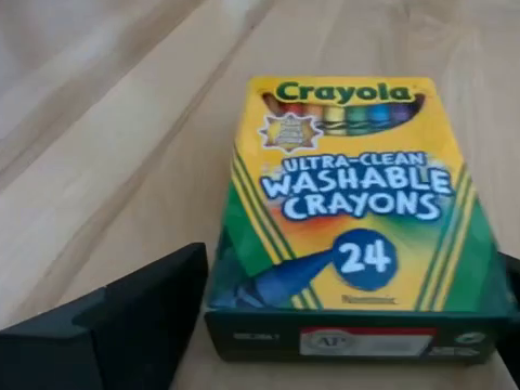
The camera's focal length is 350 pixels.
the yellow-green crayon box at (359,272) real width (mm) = 67
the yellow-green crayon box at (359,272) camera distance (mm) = 81
